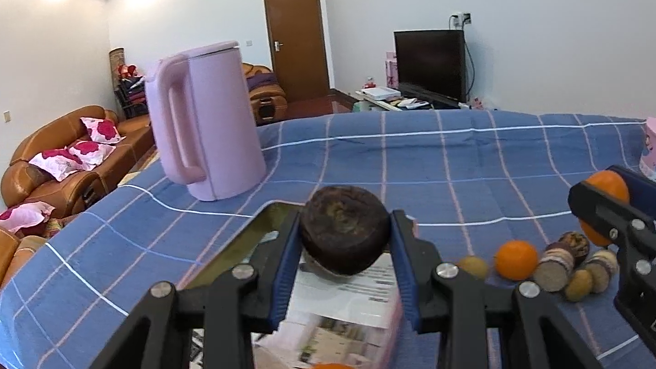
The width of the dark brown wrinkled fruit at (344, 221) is 4 centimeters.
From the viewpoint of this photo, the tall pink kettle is 33 centimeters away.
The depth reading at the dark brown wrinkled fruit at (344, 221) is 10 centimeters.
